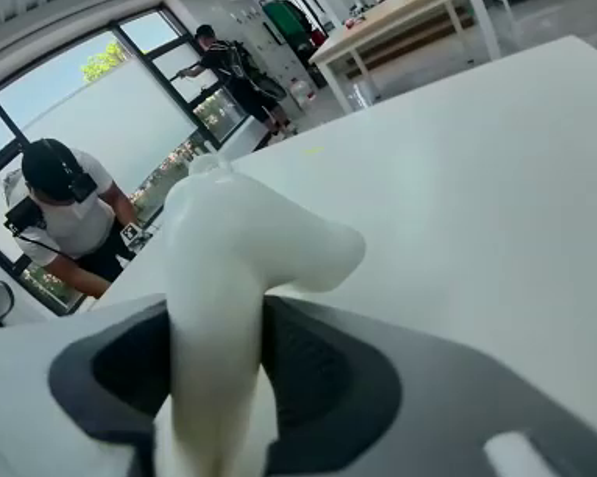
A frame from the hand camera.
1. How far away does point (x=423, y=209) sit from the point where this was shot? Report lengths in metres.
0.190
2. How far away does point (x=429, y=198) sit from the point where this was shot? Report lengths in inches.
7.5
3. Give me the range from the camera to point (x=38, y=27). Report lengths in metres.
0.673
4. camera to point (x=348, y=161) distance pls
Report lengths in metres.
0.286
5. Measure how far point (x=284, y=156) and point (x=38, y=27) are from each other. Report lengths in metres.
2.737
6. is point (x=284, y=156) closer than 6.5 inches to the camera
no
